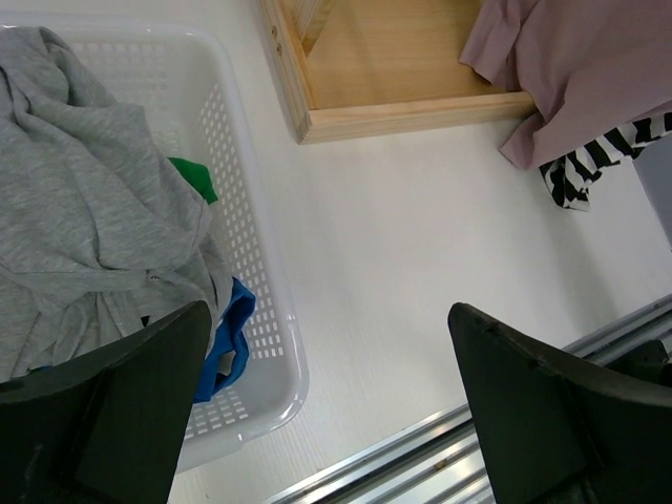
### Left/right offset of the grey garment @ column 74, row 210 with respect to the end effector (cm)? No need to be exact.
left: 15 centimeters

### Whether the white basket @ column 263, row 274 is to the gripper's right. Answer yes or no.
no

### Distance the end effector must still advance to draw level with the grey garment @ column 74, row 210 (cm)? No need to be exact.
about 9 centimeters

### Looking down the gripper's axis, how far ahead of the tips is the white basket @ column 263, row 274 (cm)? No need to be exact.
about 13 centimeters

